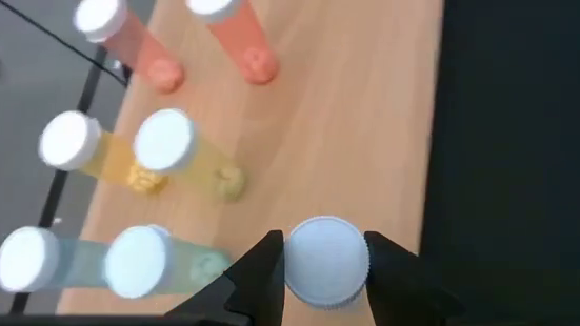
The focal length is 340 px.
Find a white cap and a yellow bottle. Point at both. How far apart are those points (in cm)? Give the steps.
White cap: pixel (27, 258), depth ~ 13.5 cm
Yellow bottle: pixel (175, 151), depth ~ 13.2 cm
Gap across the image ~ 7.4 cm
Depth gap = 13.5 - 13.2 = 0.3 cm
Total distance = sqrt(gap across the image**2 + depth gap**2) = sqrt(7.4**2 + 0.3**2) = 7.4 cm
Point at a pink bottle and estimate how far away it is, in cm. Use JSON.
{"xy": [108, 24], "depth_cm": 16.5}
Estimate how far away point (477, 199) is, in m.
0.174
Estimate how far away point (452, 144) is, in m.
0.182
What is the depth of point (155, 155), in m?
0.134
